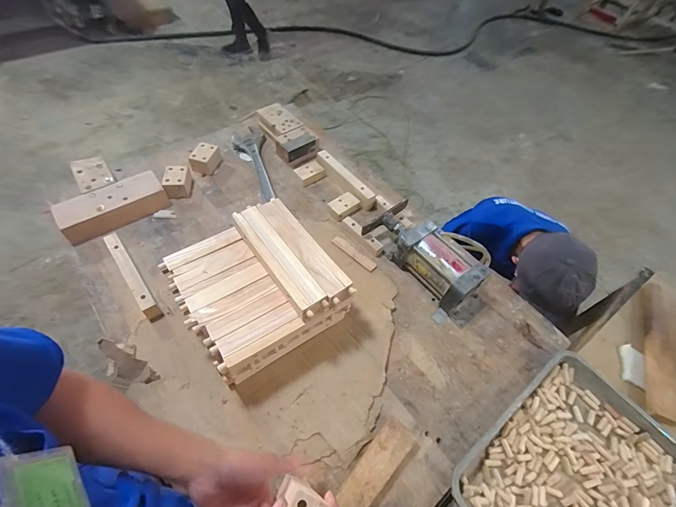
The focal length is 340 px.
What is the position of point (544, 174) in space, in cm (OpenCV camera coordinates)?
(140.9, -54.3, 232.7)

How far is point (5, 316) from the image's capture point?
2.108 meters

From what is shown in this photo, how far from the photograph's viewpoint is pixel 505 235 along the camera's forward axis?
1069mm

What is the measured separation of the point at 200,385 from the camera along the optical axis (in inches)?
24.84

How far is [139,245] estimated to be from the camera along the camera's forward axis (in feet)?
2.593

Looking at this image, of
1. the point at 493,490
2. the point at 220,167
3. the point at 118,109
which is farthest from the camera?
the point at 118,109

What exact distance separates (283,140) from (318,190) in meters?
0.178

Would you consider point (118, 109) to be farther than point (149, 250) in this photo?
Yes

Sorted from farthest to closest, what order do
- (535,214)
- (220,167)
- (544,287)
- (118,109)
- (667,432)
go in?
1. (118,109)
2. (535,214)
3. (220,167)
4. (544,287)
5. (667,432)

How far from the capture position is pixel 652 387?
68.5 centimetres

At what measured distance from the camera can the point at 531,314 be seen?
2.542ft

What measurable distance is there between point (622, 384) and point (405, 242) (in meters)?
0.537

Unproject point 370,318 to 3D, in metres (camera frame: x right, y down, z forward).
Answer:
(0.070, 0.140, 0.730)

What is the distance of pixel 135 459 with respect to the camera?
399 mm

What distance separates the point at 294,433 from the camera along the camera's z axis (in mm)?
597

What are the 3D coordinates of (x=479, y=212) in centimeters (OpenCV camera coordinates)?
(48.1, -14.0, 115.7)

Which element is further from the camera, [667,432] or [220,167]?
[220,167]

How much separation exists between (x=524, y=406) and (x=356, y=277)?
1.382ft

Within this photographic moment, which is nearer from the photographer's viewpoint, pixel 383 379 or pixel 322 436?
pixel 322 436

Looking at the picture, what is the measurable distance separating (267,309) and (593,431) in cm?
65.8

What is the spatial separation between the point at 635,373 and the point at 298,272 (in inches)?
29.19

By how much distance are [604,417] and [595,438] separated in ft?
0.165

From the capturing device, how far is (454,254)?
0.741 metres
